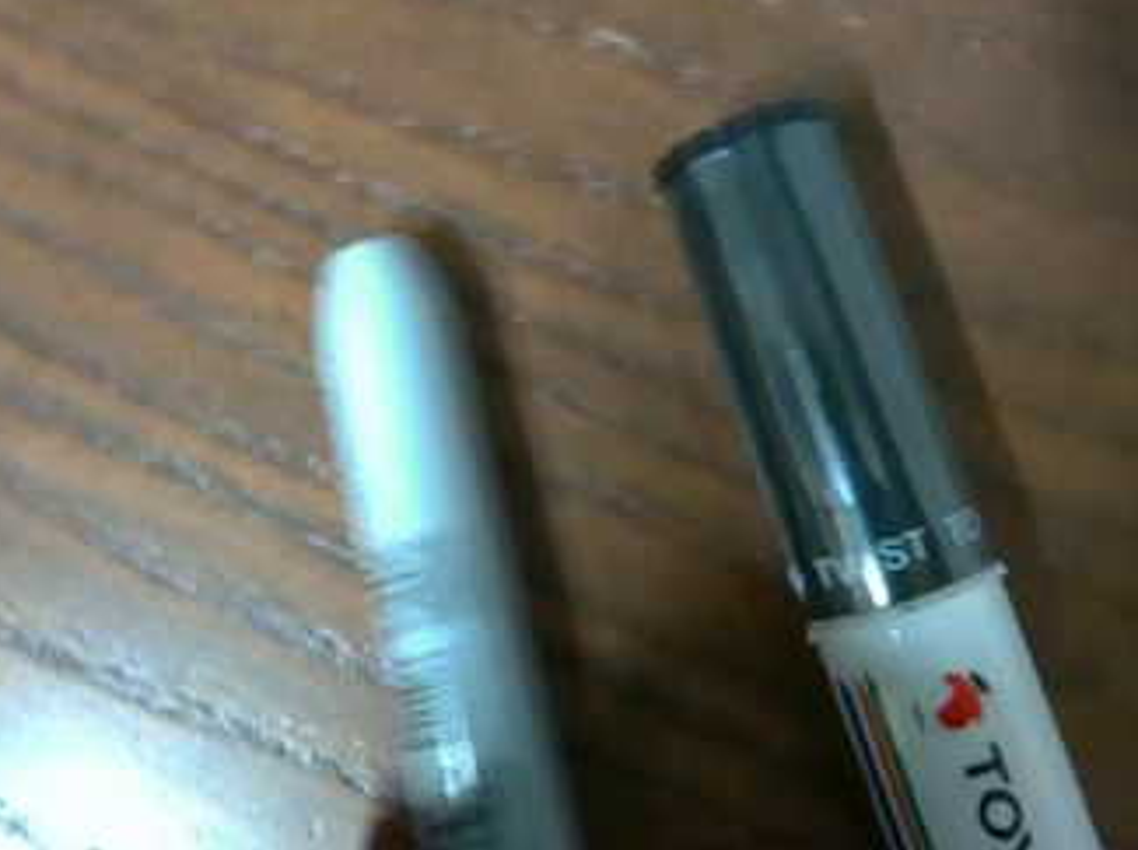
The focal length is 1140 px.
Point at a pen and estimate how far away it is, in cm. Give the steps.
Position in the image: (894, 571)
Endpoints: (833, 687), (1017, 620)
Apparent size = √((1017 - 833)² + (687 - 620)²) = 196 px
True size ≈ 1.5 cm
Depth = focal length · true size / apparent size = 1140 · 1.5 / 196 = 8.7 cm
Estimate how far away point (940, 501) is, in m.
0.086
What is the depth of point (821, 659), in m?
0.098
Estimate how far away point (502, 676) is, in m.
0.092
